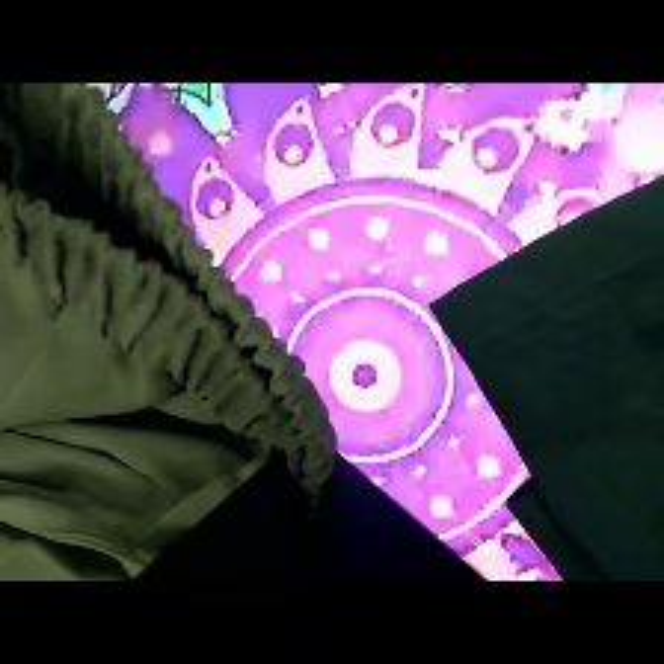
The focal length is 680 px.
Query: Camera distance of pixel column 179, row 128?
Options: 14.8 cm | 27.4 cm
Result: 27.4 cm
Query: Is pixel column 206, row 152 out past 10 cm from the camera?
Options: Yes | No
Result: Yes
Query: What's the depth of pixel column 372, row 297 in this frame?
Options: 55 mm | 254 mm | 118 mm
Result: 254 mm
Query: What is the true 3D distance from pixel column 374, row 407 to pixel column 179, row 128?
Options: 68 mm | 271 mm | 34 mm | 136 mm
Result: 136 mm
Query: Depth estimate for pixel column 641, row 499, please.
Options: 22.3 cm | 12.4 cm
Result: 22.3 cm
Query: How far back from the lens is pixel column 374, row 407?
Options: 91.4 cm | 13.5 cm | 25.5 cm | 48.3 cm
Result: 25.5 cm
